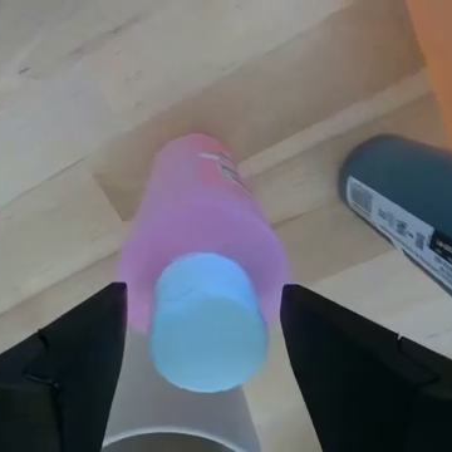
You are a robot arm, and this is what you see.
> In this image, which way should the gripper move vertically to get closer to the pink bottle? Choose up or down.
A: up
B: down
A
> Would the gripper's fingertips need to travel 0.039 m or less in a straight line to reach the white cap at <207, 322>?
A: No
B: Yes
B
